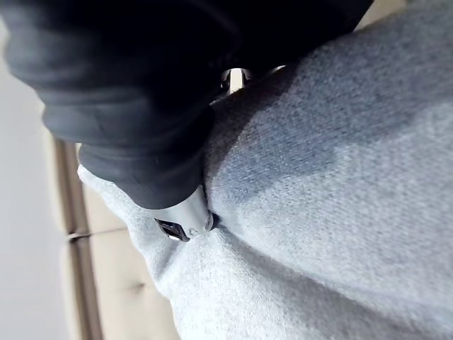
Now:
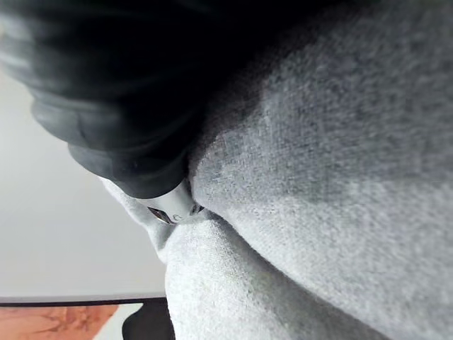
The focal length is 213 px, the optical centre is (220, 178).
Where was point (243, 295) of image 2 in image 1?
moved
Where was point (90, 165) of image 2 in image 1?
on the gripper
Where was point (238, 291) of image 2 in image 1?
moved
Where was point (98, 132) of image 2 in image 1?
on the gripper
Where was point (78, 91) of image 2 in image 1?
on the gripper
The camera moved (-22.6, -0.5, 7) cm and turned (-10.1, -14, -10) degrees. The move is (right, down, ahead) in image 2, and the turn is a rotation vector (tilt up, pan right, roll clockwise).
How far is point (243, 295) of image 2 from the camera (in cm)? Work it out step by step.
In image 1: it moved, so can't triangulate
Depth ≈ 7.1 cm
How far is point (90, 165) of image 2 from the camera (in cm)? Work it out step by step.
In image 1: it moves with the camera, so can't triangulate
Depth ≈ 6.5 cm
